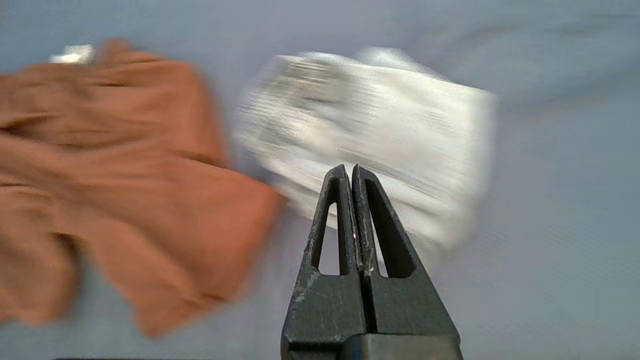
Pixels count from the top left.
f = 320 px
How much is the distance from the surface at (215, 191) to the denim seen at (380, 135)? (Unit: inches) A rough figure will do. 10
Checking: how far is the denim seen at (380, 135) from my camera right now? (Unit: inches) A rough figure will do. 16
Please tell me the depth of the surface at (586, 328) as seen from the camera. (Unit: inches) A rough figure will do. 17
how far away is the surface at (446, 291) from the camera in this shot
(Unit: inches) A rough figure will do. 18
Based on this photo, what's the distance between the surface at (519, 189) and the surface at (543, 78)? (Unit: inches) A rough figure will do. 9
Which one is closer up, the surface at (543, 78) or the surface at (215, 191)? surface at (215, 191)
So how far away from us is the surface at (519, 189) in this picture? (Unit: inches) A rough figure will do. 20
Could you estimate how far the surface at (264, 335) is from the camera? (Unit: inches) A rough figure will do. 18
